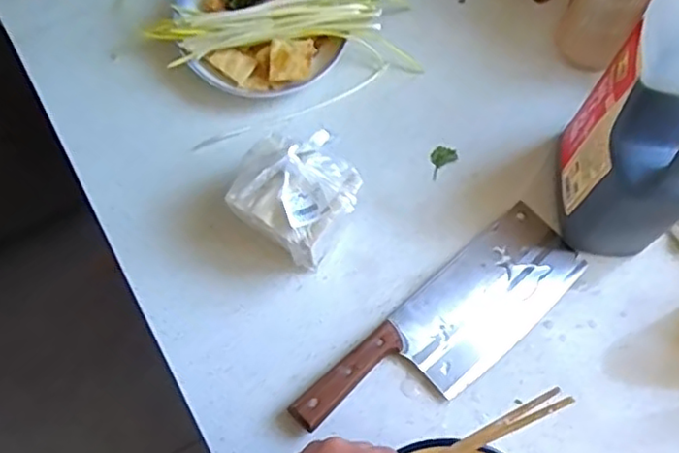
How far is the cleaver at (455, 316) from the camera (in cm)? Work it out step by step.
Edge pixels: (310, 432), (543, 222)
Real span ≈ 28.0 cm
Span in pixels = √((543 − 310)² + (432 − 222)²) = 314 px
Focal length ≈ 640 px
Distance from the camera = focal length × real span ÷ span in pixels = 640 × 28.0 ÷ 314 = 57.1 cm
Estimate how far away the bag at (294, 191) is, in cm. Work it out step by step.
Edge pixels: (249, 151), (344, 228)
Real span ≈ 10.8 cm
Span in pixels = √((344 − 249)² + (228 − 151)²) = 122 px
Distance from the camera = focal length × real span ÷ span in pixels = 640 × 10.8 ÷ 122 = 56.7 cm
